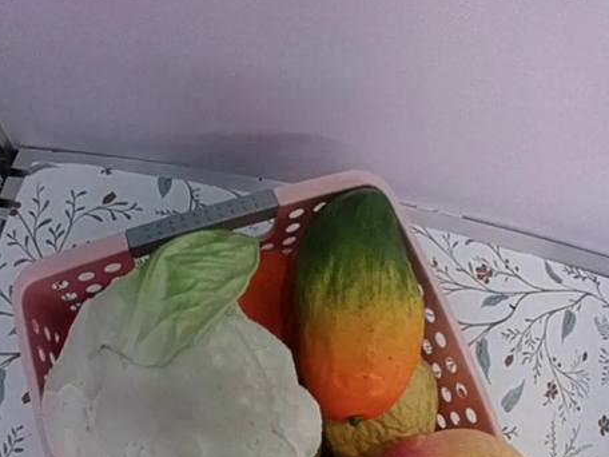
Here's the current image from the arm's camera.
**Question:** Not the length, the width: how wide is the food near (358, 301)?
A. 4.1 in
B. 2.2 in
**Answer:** B. 2.2 in

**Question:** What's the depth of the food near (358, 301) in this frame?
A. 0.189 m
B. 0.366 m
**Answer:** A. 0.189 m

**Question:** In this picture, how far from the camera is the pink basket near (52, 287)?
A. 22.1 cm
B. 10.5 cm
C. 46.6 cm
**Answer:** A. 22.1 cm

